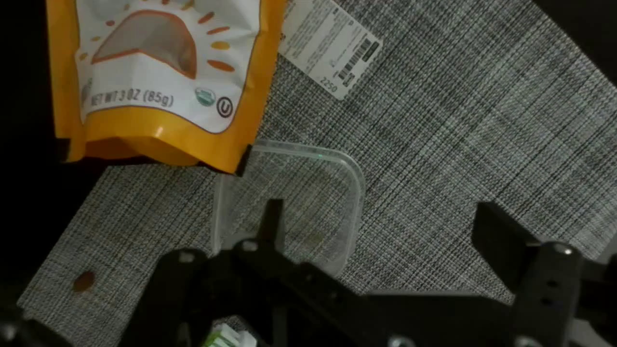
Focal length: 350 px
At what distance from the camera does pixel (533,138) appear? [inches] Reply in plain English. In this image, the depth of pixel (533,138) is roughly 9.3 inches.
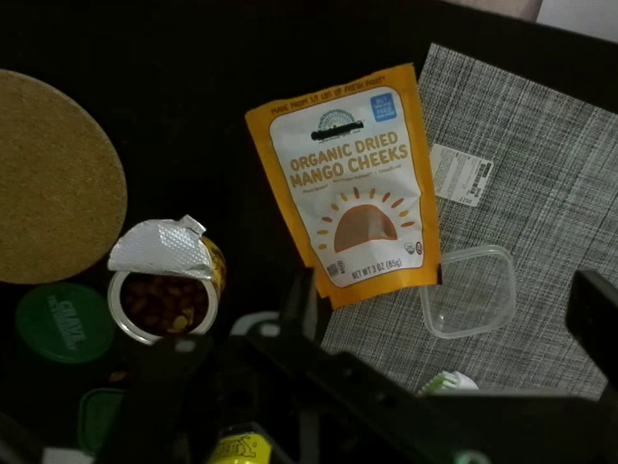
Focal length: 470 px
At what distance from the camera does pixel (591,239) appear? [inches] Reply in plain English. In this image, the depth of pixel (591,239) is roughly 17.5 inches.
